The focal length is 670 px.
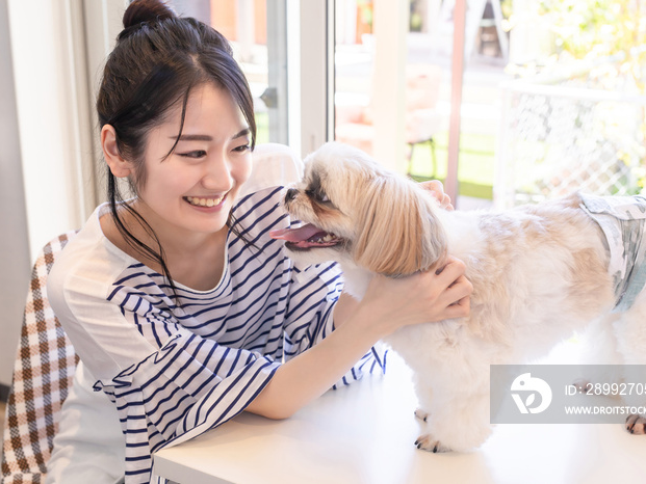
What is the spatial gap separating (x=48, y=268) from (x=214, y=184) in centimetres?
57

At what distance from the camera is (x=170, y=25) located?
118 centimetres

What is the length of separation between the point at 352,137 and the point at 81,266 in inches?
61.7

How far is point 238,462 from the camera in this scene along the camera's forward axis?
100 centimetres

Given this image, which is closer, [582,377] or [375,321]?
[375,321]

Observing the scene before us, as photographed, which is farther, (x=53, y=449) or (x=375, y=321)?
(x=53, y=449)

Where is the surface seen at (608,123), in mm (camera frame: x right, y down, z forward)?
(1157, -484, 2718)

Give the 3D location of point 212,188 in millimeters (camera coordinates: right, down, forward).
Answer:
(-188, -91, 1144)

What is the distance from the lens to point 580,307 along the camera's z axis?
104 cm

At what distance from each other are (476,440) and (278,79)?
1.52 meters

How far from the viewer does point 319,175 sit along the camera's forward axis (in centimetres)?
102

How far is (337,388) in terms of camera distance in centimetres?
123

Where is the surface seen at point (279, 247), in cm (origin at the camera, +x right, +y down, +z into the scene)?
(-9, 1, 135)

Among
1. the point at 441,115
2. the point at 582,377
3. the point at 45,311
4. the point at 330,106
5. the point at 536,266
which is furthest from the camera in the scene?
the point at 441,115

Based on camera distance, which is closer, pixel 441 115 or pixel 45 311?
pixel 45 311

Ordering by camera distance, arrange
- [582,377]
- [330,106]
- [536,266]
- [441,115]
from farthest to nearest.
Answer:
[441,115] → [330,106] → [582,377] → [536,266]

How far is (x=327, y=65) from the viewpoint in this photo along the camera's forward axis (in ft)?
6.76

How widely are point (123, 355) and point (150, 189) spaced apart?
0.29 m

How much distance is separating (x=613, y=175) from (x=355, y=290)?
2.12m

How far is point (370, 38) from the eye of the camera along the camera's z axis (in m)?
2.25

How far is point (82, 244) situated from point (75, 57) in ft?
4.45

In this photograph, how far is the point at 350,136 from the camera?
2570 mm

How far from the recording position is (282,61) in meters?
2.21
